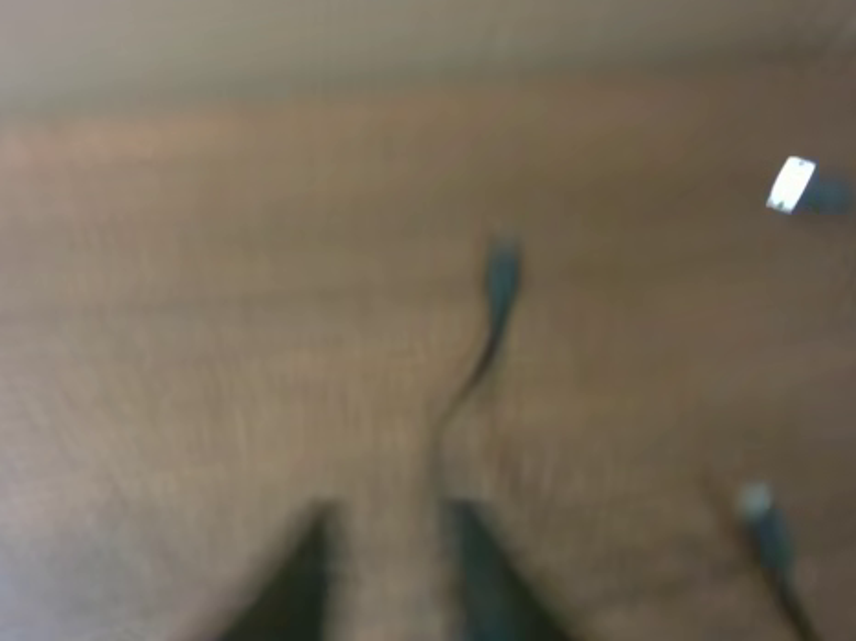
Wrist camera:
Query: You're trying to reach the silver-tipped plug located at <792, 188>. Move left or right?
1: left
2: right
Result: 2
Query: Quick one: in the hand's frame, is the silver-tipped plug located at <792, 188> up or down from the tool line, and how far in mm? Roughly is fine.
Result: up: 4 mm
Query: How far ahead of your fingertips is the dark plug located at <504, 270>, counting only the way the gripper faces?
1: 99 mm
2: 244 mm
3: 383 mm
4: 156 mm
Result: 4
